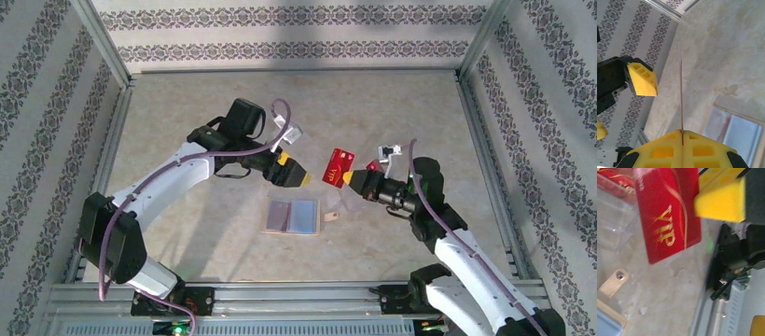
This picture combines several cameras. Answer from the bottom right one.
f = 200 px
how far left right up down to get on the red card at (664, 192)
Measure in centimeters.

0.4 centimetres to the left, 4.7 centimetres up.

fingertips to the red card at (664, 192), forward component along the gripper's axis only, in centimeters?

About 7.3 centimetres.

